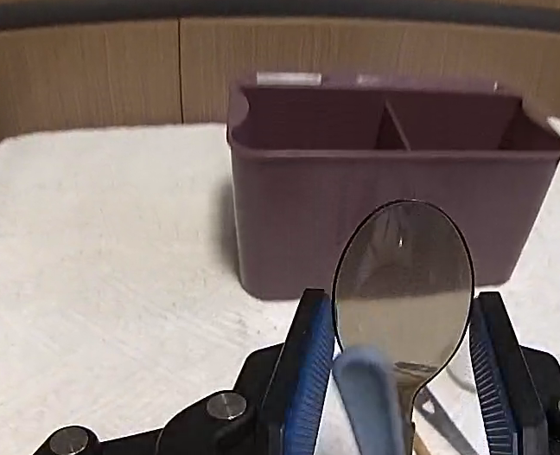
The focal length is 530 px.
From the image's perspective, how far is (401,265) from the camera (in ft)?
0.46

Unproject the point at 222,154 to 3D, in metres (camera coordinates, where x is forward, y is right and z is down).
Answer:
(0.441, -0.049, -0.060)

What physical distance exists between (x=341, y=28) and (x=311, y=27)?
0.090 ft

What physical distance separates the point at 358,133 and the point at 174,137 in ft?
0.64

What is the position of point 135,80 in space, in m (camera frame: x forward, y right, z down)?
(0.455, -0.134, -0.127)

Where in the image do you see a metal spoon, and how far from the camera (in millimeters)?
(402, 280), 138 millimeters

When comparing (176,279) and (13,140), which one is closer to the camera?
(176,279)

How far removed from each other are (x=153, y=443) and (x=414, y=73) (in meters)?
0.46

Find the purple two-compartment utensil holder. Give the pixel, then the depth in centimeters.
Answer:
(389, 176), 26.3 centimeters

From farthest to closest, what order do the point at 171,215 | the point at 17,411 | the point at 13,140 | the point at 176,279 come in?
the point at 13,140
the point at 171,215
the point at 176,279
the point at 17,411

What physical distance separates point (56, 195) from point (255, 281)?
18.4 cm

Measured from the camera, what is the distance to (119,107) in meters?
0.47

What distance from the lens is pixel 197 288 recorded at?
327 mm

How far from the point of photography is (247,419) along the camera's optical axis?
8.3cm

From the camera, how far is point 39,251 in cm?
34.1

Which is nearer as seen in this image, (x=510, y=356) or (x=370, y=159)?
(x=510, y=356)

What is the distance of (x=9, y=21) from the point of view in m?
0.41

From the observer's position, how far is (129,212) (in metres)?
0.38

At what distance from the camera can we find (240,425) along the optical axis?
82mm
